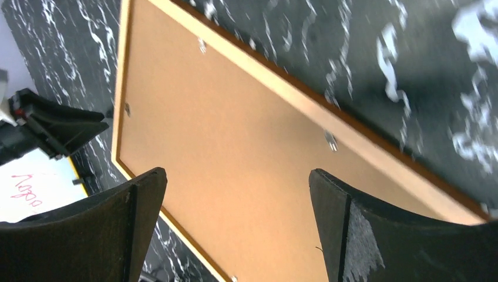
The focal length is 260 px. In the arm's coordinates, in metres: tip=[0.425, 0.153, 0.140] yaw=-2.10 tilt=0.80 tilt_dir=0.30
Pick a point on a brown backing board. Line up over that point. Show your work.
Brown backing board: at (209, 127)
Going straight down, the gripper lands at: (315, 125)
Gap right in the image ≈ -0.137 m
Gap up in the image ≈ -0.027 m
Image right, in the arm's axes = (cos(yaw), sin(yaw)) = (cos(-2.10), sin(-2.10)) = (-0.505, -0.863)
Image up, in the arm's axes = (-sin(yaw), cos(yaw)) = (0.863, -0.505)
Move = gap right · image right + gap up · image up = -0.137 · (-0.505, -0.863) + (-0.027) · (0.863, -0.505) = (0.046, 0.132) m
Goal = tip + move = (0.425, 0.153) + (0.046, 0.132) = (0.471, 0.285) m
Length of the move = √(0.046² + 0.132²) = 0.140 m
Lined up already (within 0.02 m)? 0.140 ≥ 0.02, so no
